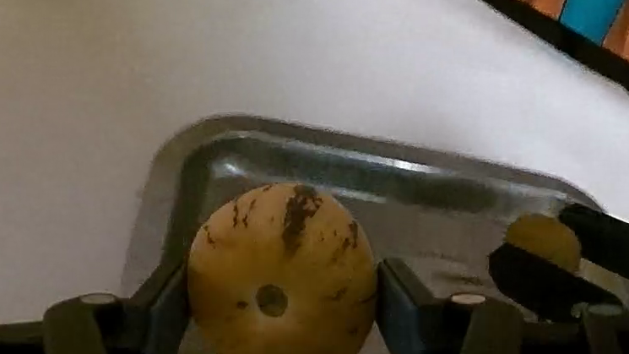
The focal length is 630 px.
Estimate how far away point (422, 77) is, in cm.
33.7
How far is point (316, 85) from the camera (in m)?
0.30
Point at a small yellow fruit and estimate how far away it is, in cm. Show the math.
Location: (279, 264)
Edges: (187, 283), (376, 283)
Size in pixels = 376 - 187 = 189 px
Physical size ~ 4.2 cm
Distance = focal length * physical size / size in pixels = 630 * 4.2 / 189 = 14.0 cm
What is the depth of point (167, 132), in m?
0.26
